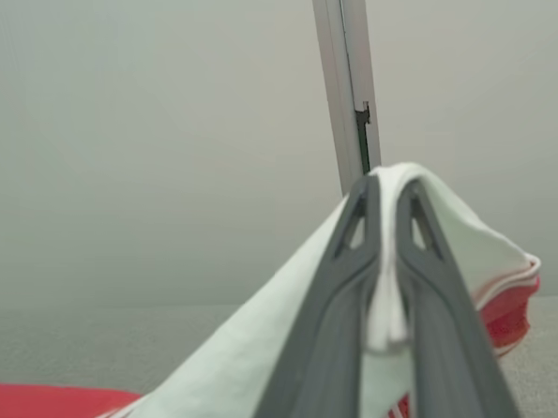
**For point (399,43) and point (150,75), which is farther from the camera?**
point (150,75)

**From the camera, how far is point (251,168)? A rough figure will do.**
0.73 metres

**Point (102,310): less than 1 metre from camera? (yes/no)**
yes

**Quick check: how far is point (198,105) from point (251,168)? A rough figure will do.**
0.12 metres

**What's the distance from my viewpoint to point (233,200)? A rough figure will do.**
0.77 metres

